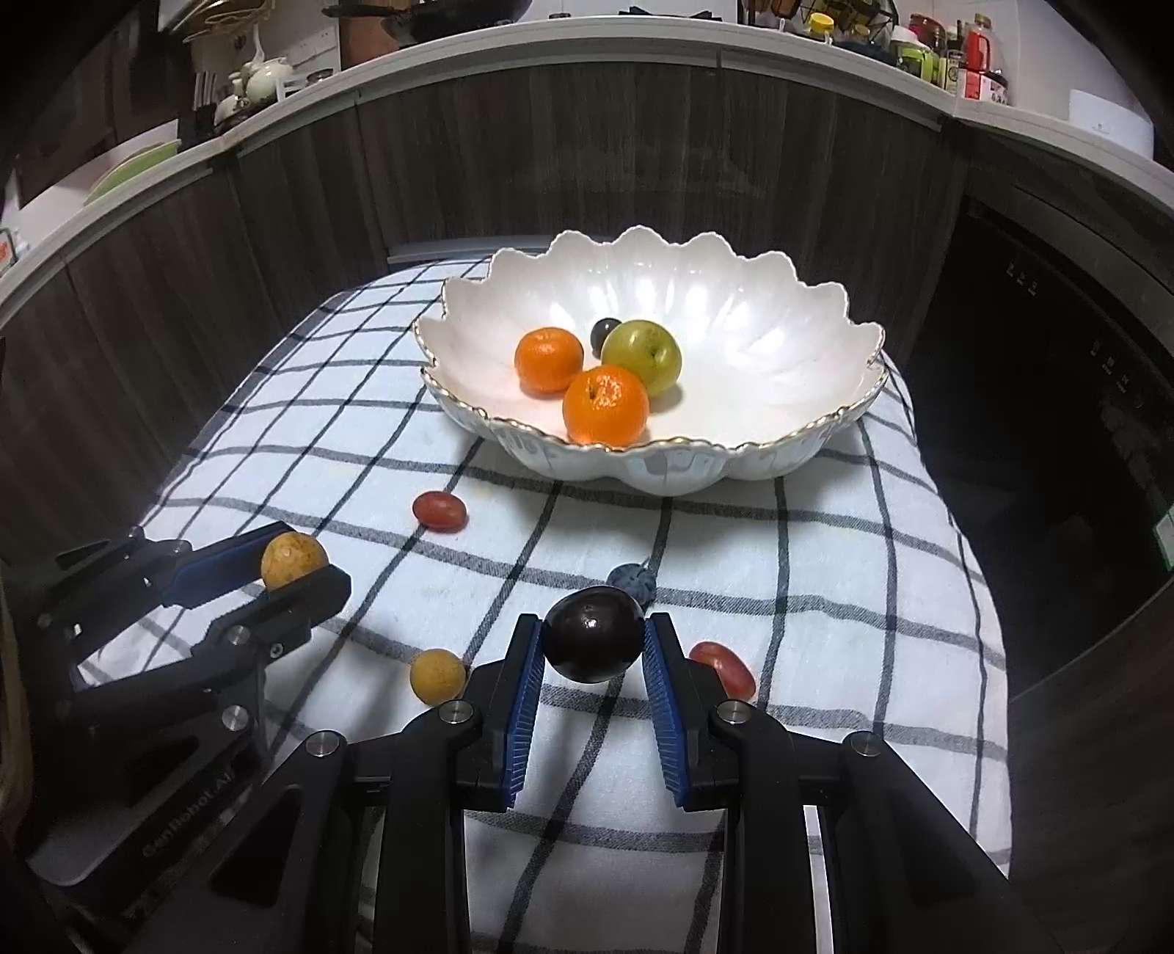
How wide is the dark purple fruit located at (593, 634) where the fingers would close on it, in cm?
about 2.6cm
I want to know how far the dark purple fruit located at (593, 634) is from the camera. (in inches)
about 4.2in
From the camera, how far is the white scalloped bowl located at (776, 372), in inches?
about 11.4in
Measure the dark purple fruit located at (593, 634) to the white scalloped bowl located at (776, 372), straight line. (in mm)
about 255mm
